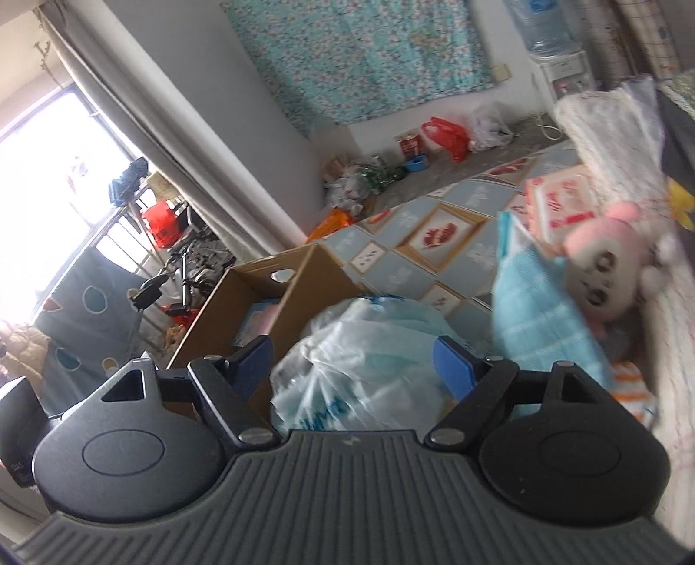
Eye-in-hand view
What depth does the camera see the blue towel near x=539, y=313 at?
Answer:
24.2 cm.
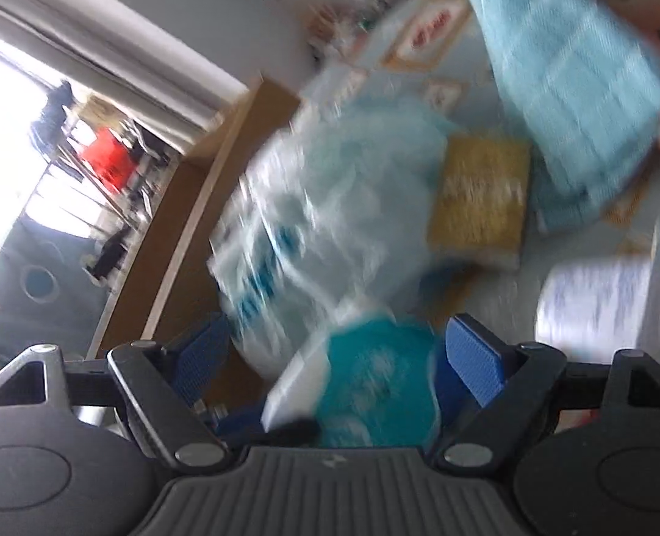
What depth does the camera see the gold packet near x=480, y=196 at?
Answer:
24.6 cm.
